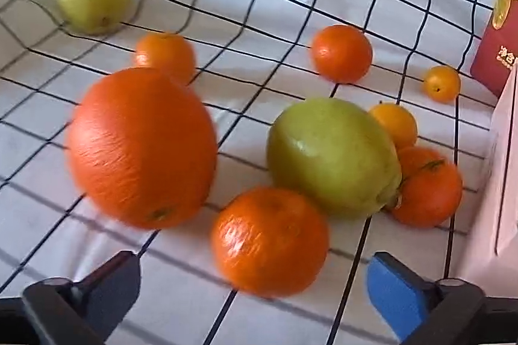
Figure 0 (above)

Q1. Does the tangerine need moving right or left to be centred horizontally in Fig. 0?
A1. left

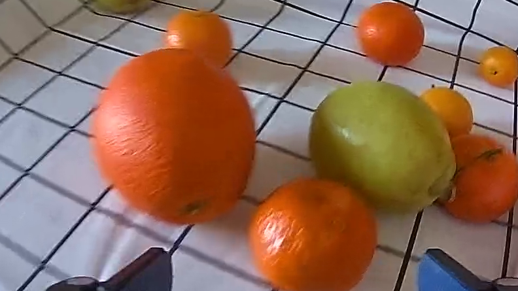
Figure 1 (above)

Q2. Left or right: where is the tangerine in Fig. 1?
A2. right

